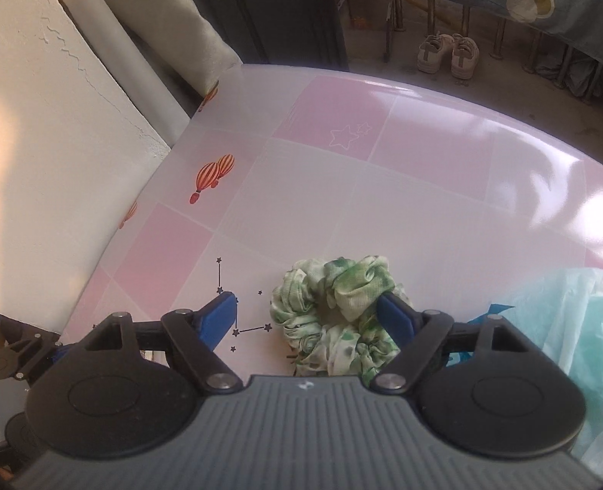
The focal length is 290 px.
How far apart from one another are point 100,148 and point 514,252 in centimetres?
37.3

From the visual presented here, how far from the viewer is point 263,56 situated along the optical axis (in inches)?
16.46

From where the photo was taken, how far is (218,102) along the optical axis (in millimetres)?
313

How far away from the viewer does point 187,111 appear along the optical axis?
1.025 ft

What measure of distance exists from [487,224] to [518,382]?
0.550 feet

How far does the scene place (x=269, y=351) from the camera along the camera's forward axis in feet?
0.630

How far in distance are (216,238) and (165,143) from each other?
0.490 feet

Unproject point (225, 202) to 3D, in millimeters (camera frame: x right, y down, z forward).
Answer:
(-69, -38, 252)

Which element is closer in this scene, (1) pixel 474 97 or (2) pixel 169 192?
(2) pixel 169 192

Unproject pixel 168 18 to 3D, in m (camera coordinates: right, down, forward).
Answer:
(-0.134, -0.222, 0.193)

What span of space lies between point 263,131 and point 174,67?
13.8 centimetres

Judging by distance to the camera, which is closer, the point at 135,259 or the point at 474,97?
the point at 135,259

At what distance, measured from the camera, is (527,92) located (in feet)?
2.300

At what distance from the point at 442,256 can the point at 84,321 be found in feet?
1.182

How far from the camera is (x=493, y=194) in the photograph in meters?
0.188

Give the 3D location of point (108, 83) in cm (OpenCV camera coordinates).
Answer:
(-18.4, -14.9, 19.3)

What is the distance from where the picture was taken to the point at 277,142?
0.262 m

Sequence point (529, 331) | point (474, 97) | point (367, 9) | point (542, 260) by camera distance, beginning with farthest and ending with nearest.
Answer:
point (367, 9) > point (474, 97) > point (542, 260) > point (529, 331)

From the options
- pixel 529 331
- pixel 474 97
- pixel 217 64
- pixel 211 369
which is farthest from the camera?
pixel 474 97

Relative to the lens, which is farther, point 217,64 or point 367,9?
point 367,9

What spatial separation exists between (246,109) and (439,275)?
26.1 cm

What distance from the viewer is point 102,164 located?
0.229 metres

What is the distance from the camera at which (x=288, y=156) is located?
251 mm
